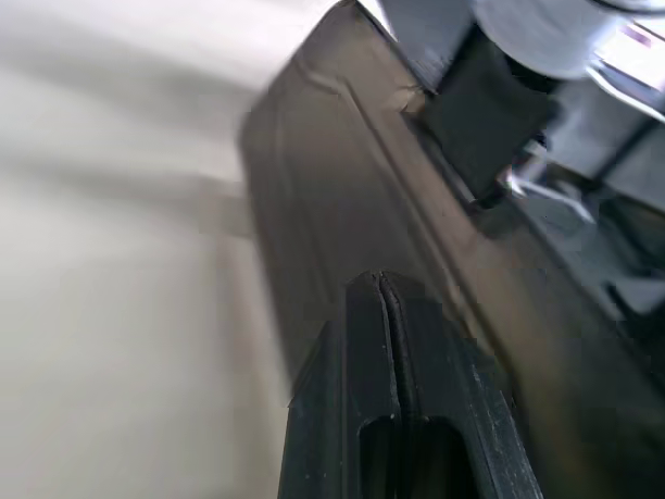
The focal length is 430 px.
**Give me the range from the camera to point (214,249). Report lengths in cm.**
I'd estimate 17.6 centimeters.

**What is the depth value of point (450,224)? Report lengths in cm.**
11.1 centimeters, roughly.

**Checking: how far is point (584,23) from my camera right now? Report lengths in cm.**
Estimated at 15.6 centimeters.

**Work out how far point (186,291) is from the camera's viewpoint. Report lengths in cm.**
Looks like 15.9 centimeters.

